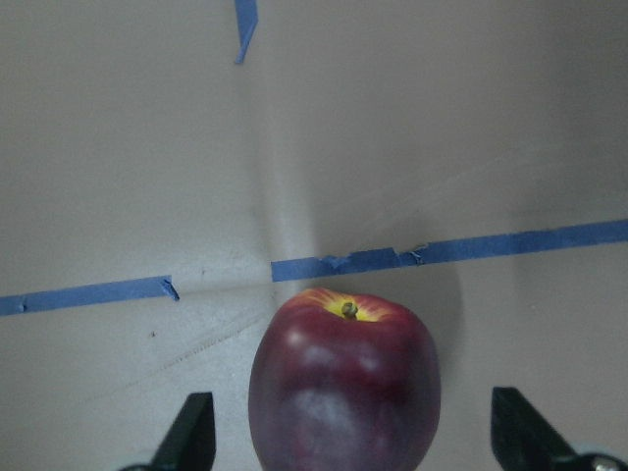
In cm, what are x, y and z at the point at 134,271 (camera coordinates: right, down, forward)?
(-9.0, 1.8, 22.7)

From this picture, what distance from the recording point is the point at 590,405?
0.697ft

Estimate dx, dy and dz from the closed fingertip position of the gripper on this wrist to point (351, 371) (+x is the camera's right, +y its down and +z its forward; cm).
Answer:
(0.1, -1.0, 0.1)

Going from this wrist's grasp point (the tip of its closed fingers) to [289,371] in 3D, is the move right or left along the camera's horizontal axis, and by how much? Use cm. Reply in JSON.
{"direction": "left", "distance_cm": 2.1}

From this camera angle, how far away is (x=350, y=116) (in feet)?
0.690

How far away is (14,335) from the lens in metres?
0.237

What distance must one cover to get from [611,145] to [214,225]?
184mm

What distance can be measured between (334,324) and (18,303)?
172 mm

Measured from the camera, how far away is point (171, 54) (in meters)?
0.215

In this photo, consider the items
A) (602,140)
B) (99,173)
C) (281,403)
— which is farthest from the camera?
(99,173)

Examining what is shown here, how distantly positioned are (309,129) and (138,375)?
15.1 cm

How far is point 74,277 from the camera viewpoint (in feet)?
0.758

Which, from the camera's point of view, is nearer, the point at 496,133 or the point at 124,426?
the point at 496,133

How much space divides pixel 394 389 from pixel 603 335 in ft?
0.374

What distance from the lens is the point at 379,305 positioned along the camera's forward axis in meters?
0.205

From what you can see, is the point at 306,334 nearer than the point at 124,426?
Yes

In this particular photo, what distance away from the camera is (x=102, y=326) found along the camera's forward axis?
0.232 m

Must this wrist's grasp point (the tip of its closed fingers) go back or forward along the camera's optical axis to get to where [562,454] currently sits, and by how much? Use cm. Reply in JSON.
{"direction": "back", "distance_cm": 5.1}

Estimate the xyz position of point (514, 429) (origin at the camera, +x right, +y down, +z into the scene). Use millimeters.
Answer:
(56, 54, 128)

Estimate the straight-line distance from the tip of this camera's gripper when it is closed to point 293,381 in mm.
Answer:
21

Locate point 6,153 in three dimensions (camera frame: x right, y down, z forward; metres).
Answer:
(-0.156, -0.041, 0.228)

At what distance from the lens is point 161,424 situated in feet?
0.768

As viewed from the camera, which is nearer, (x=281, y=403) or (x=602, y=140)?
(x=281, y=403)

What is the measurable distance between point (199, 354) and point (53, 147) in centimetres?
12.6

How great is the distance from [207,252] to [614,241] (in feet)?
0.618

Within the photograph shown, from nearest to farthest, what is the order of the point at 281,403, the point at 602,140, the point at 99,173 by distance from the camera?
the point at 281,403 < the point at 602,140 < the point at 99,173

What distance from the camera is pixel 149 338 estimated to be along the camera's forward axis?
230 millimetres
